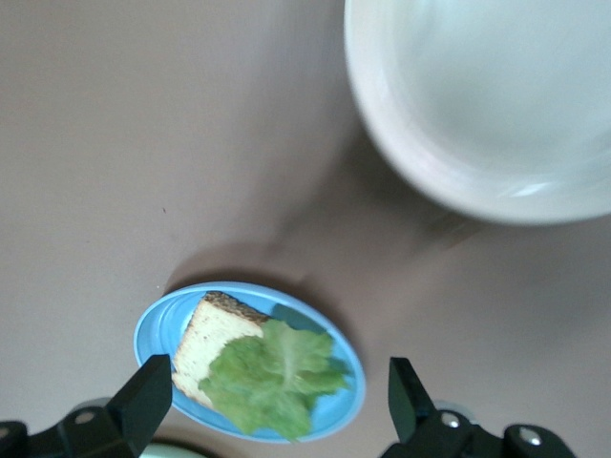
**Question:** What is the Euclidean distance from the gripper fingertips to the cream plate at pixel column 478, row 94? Answer in centimetres.
**Answer:** 16.7 cm

